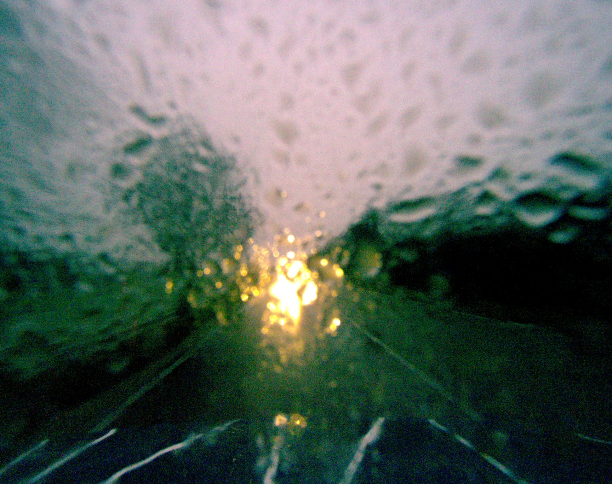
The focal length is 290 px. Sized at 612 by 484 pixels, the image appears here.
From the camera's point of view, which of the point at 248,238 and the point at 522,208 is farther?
the point at 248,238

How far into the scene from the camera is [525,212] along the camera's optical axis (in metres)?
20.0

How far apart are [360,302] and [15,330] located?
23450mm

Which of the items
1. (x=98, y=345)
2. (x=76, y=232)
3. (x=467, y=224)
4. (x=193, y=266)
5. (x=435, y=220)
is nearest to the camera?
(x=76, y=232)

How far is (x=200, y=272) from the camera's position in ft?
62.4

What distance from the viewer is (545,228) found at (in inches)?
510

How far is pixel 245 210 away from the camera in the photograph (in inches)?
1395

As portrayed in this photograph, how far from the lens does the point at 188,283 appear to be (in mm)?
16196

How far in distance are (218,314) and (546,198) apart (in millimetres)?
21804

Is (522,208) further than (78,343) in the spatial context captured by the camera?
Yes

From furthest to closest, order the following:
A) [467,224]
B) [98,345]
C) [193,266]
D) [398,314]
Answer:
[467,224] > [193,266] > [98,345] > [398,314]

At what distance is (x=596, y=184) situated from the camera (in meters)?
15.2

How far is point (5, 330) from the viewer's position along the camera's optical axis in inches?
710

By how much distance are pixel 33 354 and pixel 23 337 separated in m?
6.88

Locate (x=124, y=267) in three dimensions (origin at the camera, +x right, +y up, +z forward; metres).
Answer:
(-3.47, -0.49, 5.18)

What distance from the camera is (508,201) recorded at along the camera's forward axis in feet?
67.6

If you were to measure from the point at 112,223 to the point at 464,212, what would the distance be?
20.3m

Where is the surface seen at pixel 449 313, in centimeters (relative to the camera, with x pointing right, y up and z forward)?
(503, -256, 1036)

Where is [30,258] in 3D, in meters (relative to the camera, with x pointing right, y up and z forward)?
(-5.89, -0.34, 5.69)

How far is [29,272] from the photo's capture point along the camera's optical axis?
627cm

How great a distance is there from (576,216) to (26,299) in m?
69.5

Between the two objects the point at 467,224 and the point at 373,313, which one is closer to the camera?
the point at 373,313

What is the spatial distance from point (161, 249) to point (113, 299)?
36.5 meters
